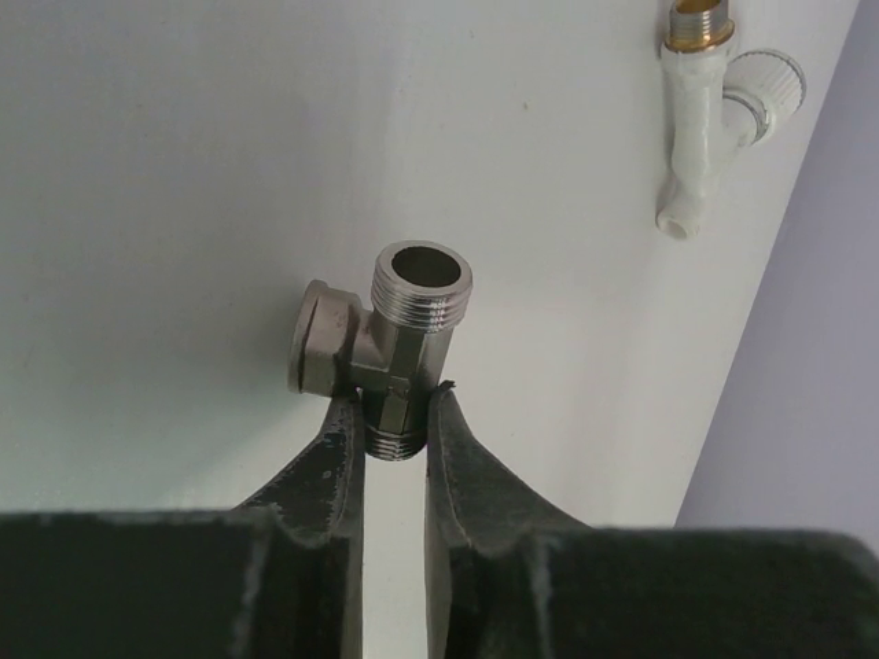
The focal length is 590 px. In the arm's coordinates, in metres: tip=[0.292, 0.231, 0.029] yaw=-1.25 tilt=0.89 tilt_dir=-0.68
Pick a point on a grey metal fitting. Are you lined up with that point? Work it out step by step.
Grey metal fitting: pixel (374, 350)
Going straight down, the gripper lands at: (347, 369)
Gap right in the picture ≈ -0.011 m (as if seen from straight overhead; perspective puts the point's pixel right of the landing spot)
Gap up in the picture ≈ 0.020 m
Picture right, in the arm's axes = (cos(yaw), sin(yaw)) = (cos(-1.25), sin(-1.25)) = (0.315, -0.949)
Picture up, in the arm's axes = (-sin(yaw), cos(yaw)) = (0.949, 0.315)
Move = gap right × picture right + gap up × picture up = -0.011 × (0.315, -0.949) + 0.020 × (0.949, 0.315) = (0.016, 0.017) m
New position = tip + move = (0.292, 0.231) + (0.016, 0.017) = (0.308, 0.248) m
Distance to move = √(0.016² + 0.017²) = 0.023 m
Lined up (within 0.02 m)? 0.023 ≥ 0.02, so no
